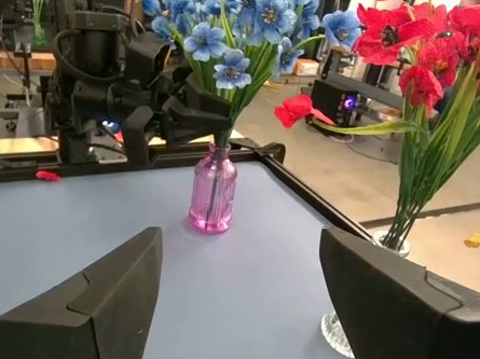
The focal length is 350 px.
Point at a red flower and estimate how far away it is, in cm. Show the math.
Pixel: (419, 82)
Edge pixels: (407, 69), (434, 105)
Span in pixels = √((434 - 407)² + (105 - 69)²) = 45 px
Actual span ≈ 2.5 cm
Depth = focal length × actual span / span in pixels = 350 × 2.5 / 45 = 19.4 cm
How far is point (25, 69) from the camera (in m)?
1.53
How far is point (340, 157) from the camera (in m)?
3.35
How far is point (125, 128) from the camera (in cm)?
35.5
